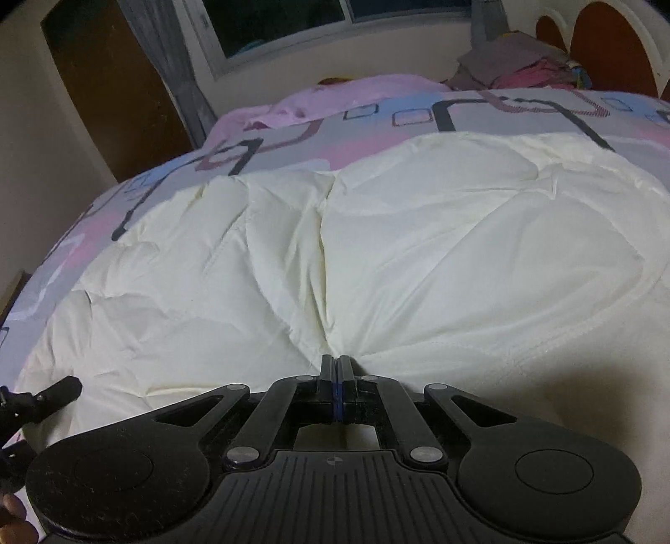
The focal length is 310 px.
What's the depth to point (416,28)?
Depth: 4.4 feet.
What's the depth of the brown door seen at (109,92) in this frame? (Use "none" if it's out of view.)
Estimated at 4.9 feet.
